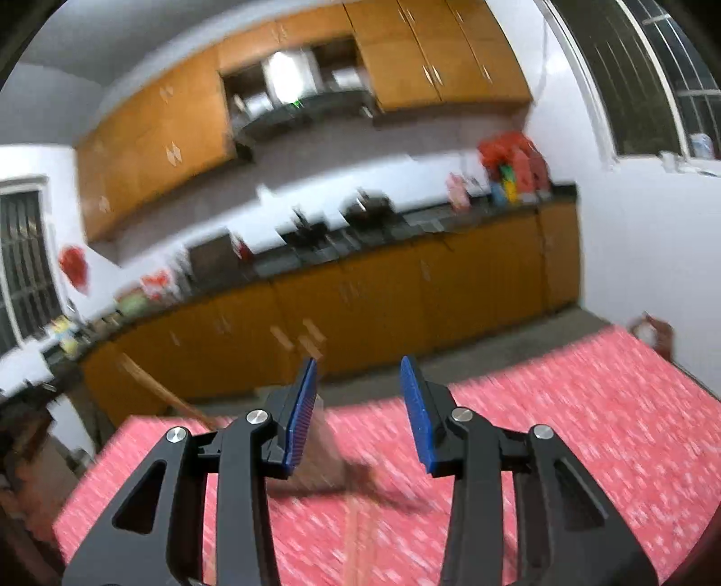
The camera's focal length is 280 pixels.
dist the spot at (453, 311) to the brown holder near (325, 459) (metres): 1.331
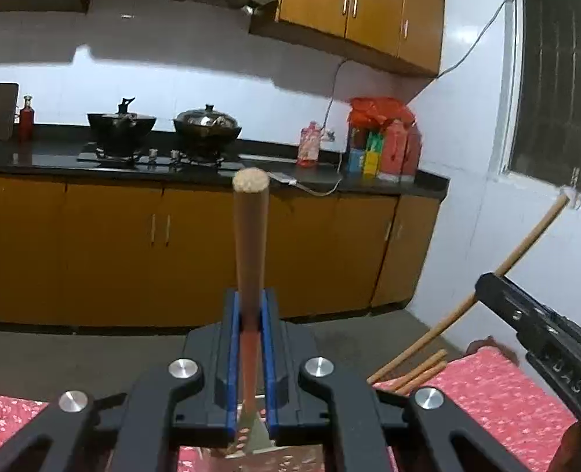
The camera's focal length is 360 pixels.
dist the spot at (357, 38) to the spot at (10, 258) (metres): 1.907
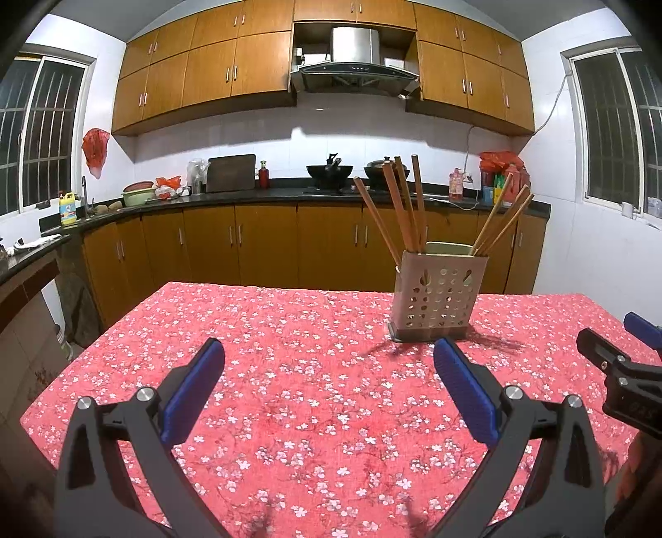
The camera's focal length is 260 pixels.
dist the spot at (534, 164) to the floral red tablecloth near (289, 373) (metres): 2.388
